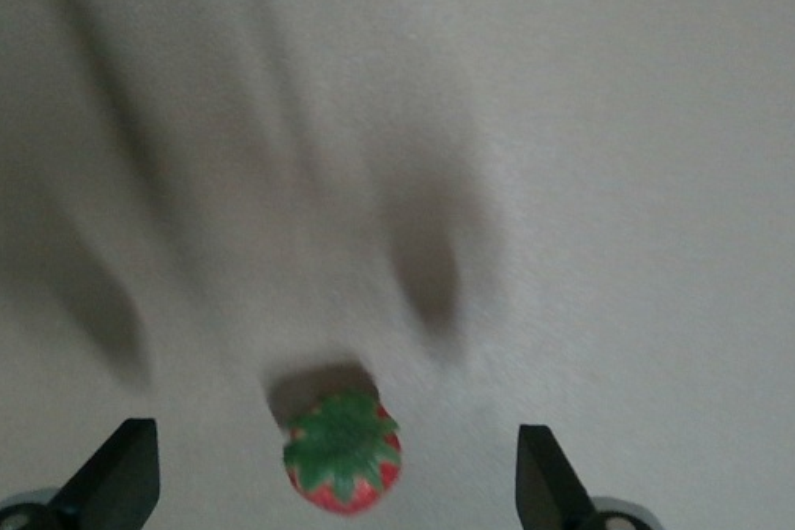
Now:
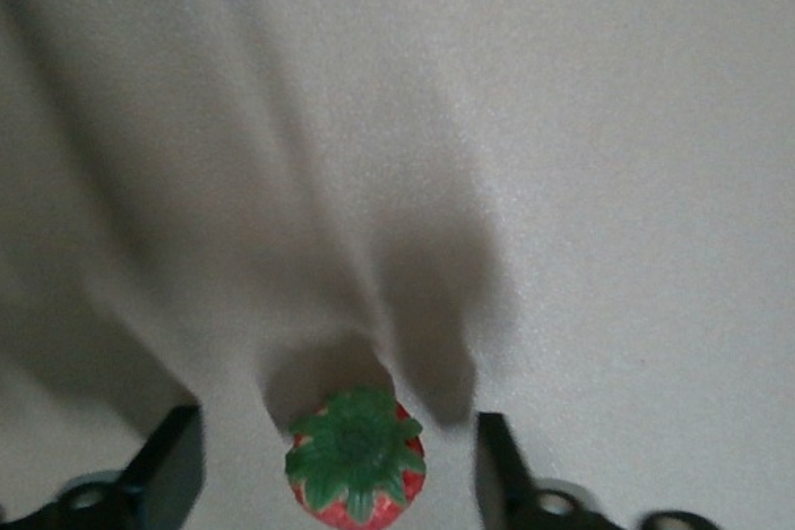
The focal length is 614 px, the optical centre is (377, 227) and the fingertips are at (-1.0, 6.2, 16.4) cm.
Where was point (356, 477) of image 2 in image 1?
[341, 466]
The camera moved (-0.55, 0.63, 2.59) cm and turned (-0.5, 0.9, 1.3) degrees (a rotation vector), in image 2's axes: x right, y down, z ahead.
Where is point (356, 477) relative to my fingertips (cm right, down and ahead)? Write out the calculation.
In image 1: (341, 466)
Lens distortion: small
With the camera's turn undone = (341, 466) rotated by (0.5, -0.9, -1.3) degrees = (337, 461)
Parallax in x = 337 - 356 = -19 px
Pixels from centre = 337 - 377 = -40 px
Depth = (focal length · move right - pixels from centre · move ahead) / parallax = (614 · (-0.55) - (-40) · 2.59) / (-19) = (-337.7 - (-103.6)) / (-19) = -234.1 / (-19) = 12.3 cm
Right of the camera = (x - centre x) · depth / focal length = (356 - 377) · 12.3 / 614 = -0.4 cm
Down from the camera = (y - centre y) · depth / focal length = (477 - 227) · 12.3 / 614 = 5.0 cm
From the fingertips = (right, down, depth) - fingertips = (-0.4, 5.0, 12.3) - (-1.0, 6.2, 16.4) = (0.6, -1.2, -4.1) cm
Is that point where the fingertips would close? maybe
